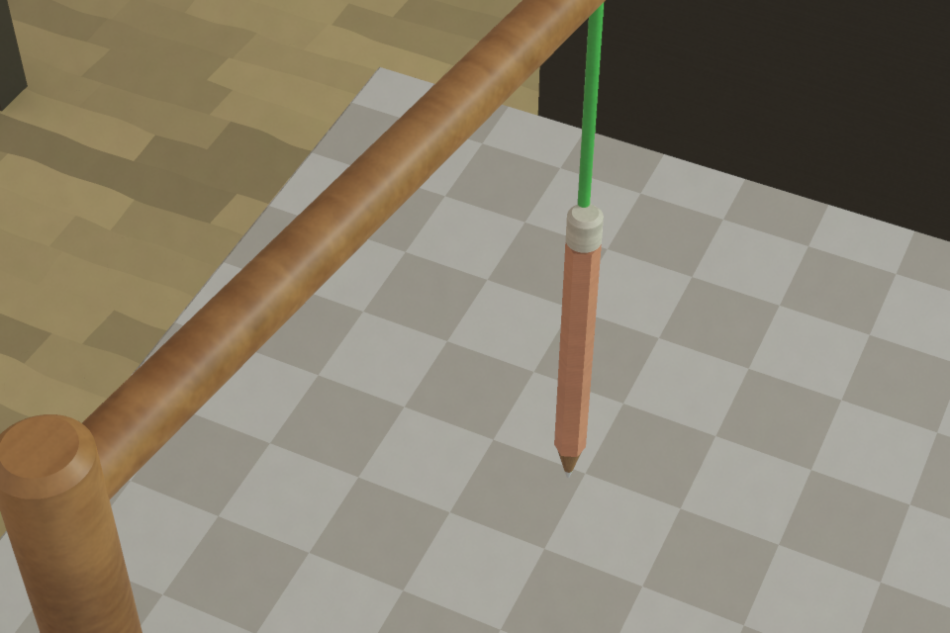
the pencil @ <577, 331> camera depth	15.6 inches
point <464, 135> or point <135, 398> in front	point <135, 398>
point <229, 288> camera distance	10.6 inches
